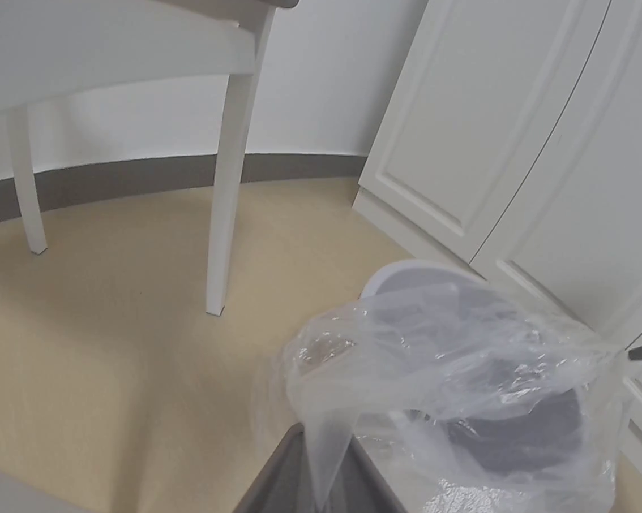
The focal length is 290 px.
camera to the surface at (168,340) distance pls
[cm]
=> 38.1
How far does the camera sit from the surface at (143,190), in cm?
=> 63.9
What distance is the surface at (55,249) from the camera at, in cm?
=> 42.9
